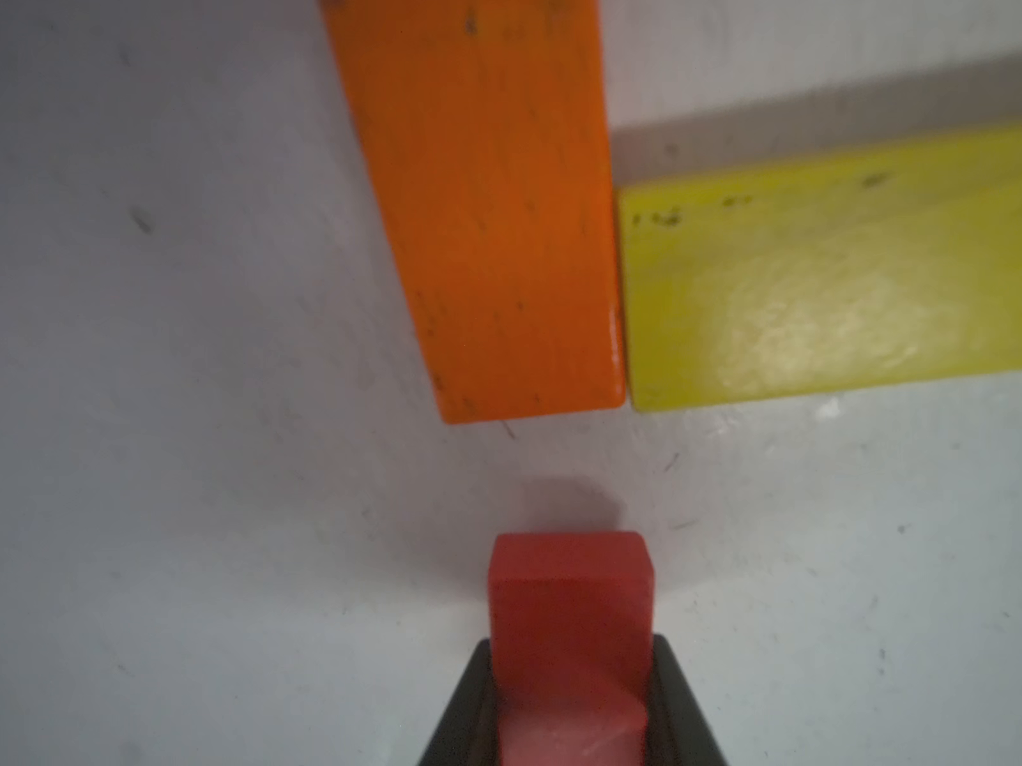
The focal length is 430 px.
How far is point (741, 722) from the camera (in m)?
0.126
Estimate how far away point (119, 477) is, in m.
0.094
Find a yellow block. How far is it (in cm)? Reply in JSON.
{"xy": [927, 259], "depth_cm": 5.3}
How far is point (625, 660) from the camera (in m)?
0.074
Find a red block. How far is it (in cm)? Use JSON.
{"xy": [570, 586], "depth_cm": 7.2}
